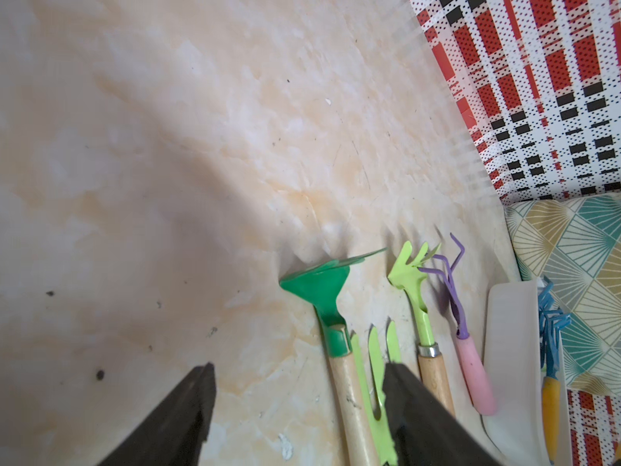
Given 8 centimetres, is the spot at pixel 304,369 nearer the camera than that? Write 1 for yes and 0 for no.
0
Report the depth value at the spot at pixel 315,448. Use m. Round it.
0.17
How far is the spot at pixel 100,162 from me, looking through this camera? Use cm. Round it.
12
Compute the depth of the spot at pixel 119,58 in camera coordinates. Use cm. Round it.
13
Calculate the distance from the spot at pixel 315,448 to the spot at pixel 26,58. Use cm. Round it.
25
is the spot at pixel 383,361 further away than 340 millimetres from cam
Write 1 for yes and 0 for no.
0
